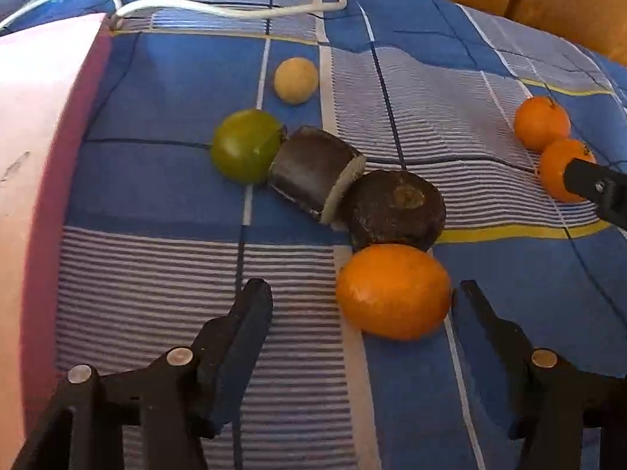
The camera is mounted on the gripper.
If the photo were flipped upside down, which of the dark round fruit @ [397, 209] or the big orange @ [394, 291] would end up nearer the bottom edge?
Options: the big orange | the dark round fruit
the dark round fruit

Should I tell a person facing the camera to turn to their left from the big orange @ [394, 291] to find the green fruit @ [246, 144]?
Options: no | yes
no

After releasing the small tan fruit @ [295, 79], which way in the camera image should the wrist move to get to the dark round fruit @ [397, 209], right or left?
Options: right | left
right

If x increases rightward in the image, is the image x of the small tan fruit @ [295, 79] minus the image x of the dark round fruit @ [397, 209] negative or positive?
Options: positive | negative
negative

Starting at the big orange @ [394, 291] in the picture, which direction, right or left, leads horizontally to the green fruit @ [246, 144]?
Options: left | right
left

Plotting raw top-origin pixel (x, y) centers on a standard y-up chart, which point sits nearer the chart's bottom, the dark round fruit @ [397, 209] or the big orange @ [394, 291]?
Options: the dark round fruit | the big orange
the dark round fruit

